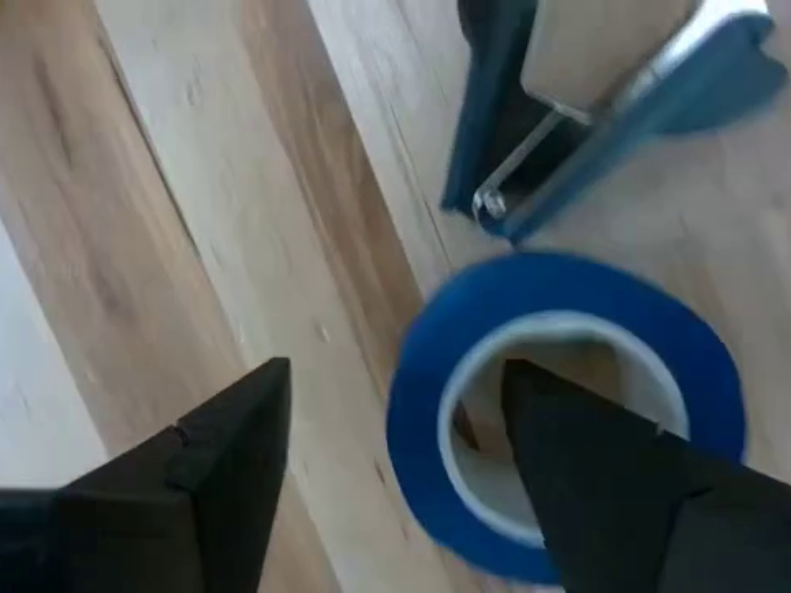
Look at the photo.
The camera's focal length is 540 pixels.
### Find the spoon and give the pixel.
No spoon in view, so I can't say.

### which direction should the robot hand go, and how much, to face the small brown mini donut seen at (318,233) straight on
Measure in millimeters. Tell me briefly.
No small brown mini donut in view, so I can't say.

